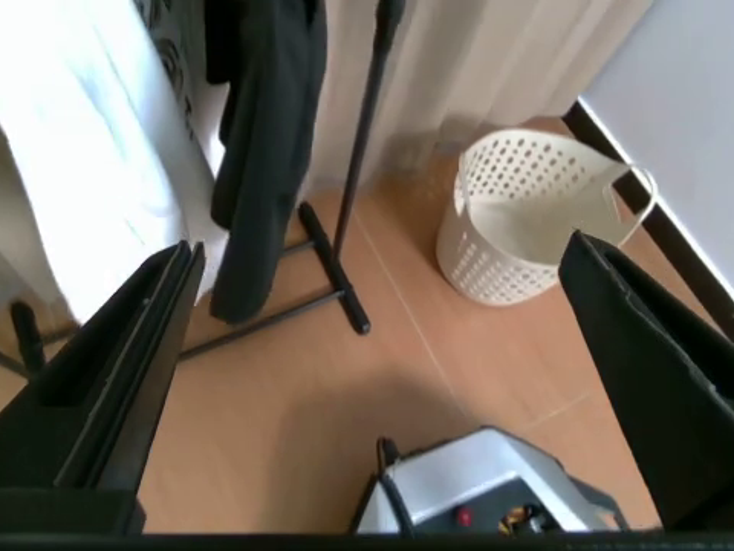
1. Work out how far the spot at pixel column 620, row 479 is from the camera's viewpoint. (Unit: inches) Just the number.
49.6
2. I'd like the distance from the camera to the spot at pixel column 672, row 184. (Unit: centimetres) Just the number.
146.7
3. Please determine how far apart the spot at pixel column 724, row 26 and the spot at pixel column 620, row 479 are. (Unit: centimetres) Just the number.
110.4
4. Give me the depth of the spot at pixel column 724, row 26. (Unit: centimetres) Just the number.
121.2
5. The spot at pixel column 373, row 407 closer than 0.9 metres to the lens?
No
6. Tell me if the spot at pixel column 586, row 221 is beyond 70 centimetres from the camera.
Yes
